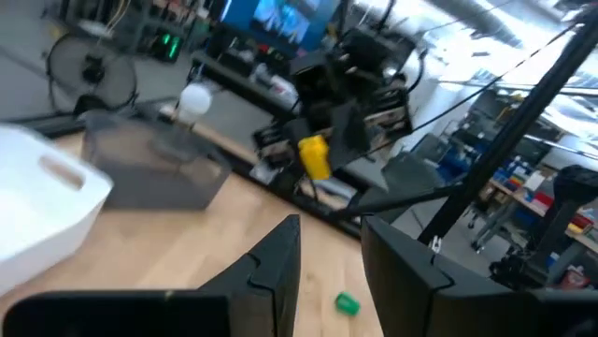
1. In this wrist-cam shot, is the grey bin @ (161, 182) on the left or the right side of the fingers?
Left.
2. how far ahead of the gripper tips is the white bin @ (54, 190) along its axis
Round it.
21 cm from the fingertips.
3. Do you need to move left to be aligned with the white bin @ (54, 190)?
Yep.
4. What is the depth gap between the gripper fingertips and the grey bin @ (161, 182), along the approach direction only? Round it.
That'd be 29 cm.
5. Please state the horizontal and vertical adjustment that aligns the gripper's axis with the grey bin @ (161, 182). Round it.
To center the grey bin @ (161, 182) on the tool axis, the gripper moves 21 cm to the left and 10 cm down.
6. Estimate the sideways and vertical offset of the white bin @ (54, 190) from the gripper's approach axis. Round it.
You'd move 29 cm to the left and 8 cm down.
